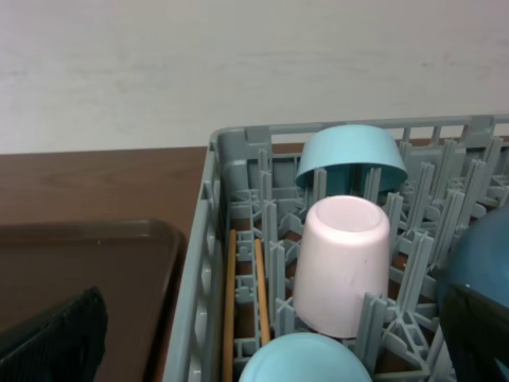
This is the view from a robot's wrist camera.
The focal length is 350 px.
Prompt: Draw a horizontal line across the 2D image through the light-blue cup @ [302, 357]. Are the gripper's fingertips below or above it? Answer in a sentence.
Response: In the 2D image, the gripper's fingertips are above the light-blue cup @ [302, 357].

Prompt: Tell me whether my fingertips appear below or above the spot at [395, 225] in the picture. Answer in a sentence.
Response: In the picture, the fingertips are below the spot at [395, 225].

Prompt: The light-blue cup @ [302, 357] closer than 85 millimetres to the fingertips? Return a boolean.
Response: True

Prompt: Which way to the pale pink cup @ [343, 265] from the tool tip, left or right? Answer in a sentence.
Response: Relative to the gripper, the pale pink cup @ [343, 265] is on the right.

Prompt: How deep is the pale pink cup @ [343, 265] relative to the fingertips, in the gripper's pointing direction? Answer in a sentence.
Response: Looking down the gripper's axis, the fingertips are behind the pale pink cup @ [343, 265] by 0.109 metres.

